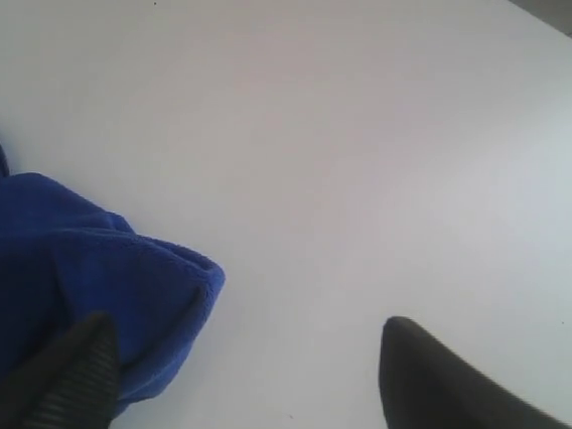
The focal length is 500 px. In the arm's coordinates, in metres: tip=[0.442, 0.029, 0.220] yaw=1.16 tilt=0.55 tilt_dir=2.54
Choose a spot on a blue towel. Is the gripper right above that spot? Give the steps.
Blue towel: at (19, 273)
Going straight down, the gripper lands at: (202, 326)
Gap right in the image ≈ -0.109 m
Gap up in the image ≈ 0.031 m
Image right, in the arm's axes = (cos(yaw), sin(yaw)) = (cos(1.16), sin(1.16)) = (0.399, 0.917)
Image up, in the arm's axes = (-sin(yaw), cos(yaw)) = (-0.917, 0.399)
Move = gap right * image right + gap up * image up = -0.109 * (0.399, 0.917) + 0.031 * (-0.917, 0.399) = (-0.072, -0.088) m
New position = tip + move = (0.442, 0.029) + (-0.072, -0.088) = (0.370, -0.059) m
Length of the move = sqrt((-0.072)^2 + (-0.088)^2) = 0.114 m
Lined up (within 0.02 m)? 0.114 >= 0.02, so no
